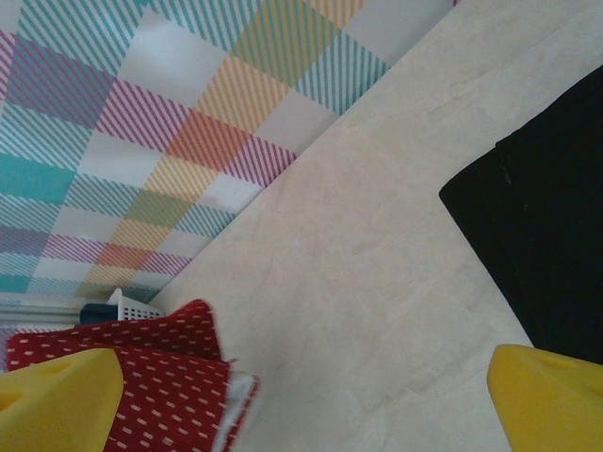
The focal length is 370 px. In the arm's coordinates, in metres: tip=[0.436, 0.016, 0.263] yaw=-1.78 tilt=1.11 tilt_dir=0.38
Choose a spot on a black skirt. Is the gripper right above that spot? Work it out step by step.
Black skirt: at (546, 235)
Spot straight below the gripper: (583, 368)
Offset right in the image ≈ 0.004 m
Offset up in the image ≈ 0.090 m
Image right, in the arm's axes = (cos(yaw), sin(yaw)) = (cos(-1.78), sin(-1.78)) = (-0.208, -0.978)
Image up, in the arm's axes = (-sin(yaw), cos(yaw)) = (0.978, -0.208)
Move = offset right × image right + offset up × image up = 0.004 × (-0.208, -0.978) + 0.090 × (0.978, -0.208) = (0.087, -0.023) m
New position = tip + move = (0.436, 0.016) + (0.087, -0.023) = (0.523, -0.007) m
Distance to move = √(0.087² + (-0.023)²) = 0.090 m
Lined up (within 0.02 m)? 0.090 ≥ 0.02, so no
